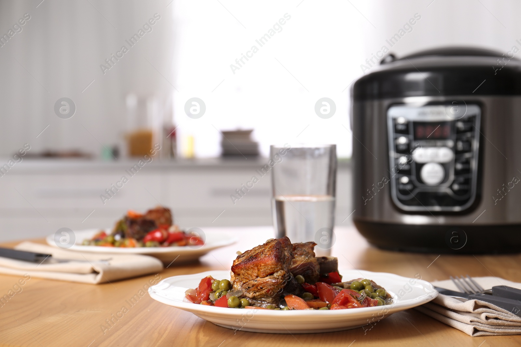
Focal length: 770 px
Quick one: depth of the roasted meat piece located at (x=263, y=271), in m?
about 0.663 m
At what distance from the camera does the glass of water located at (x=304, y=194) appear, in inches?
about 36.9 in
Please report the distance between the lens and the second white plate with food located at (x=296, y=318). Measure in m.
about 0.600 m
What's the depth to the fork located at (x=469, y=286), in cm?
about 77.0 cm
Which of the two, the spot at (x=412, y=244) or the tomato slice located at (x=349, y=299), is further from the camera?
the spot at (x=412, y=244)
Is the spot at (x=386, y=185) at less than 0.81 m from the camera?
no
